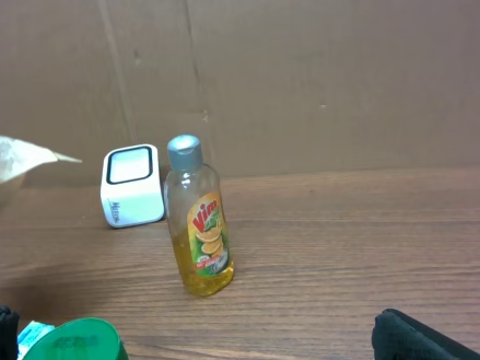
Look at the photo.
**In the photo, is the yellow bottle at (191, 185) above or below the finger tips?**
above

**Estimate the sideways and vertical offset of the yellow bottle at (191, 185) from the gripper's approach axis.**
left 13 mm, then down 57 mm

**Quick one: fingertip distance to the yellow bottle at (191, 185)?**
240 mm

